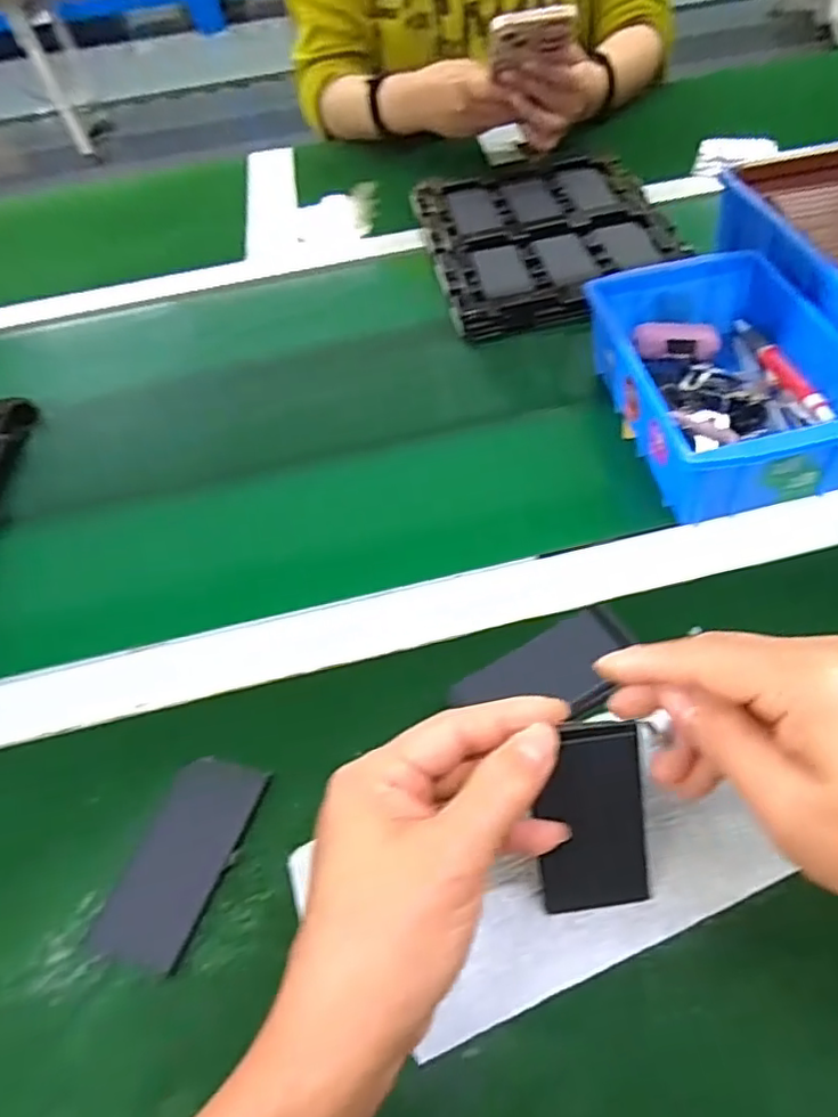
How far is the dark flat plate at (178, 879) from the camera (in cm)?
31.0
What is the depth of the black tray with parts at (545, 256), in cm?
65.3
